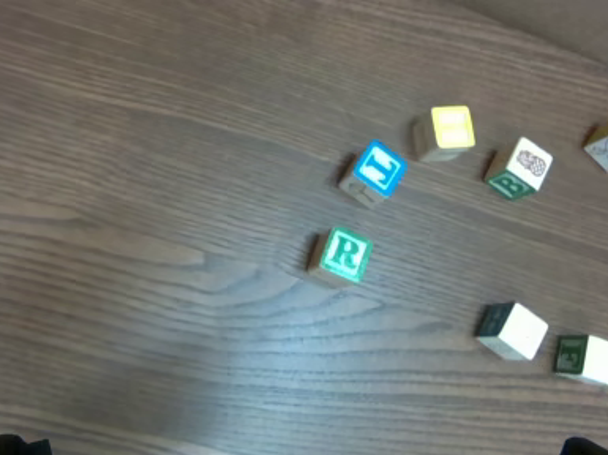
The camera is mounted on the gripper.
If objects were handed over in order from the top of the image to the bottom, which of the green-edged cube at (343, 250) or the blue-lettered cube at (370, 180) would be handed over last? the green-edged cube
If a vertical line swept across the image from left to right, which would it hit last: the green-edged cube at (343, 250) or the yellow cube at (444, 127)? the yellow cube
Poking the yellow cube at (444, 127) so it moves toward the image's vertical centre line: right or left side? right
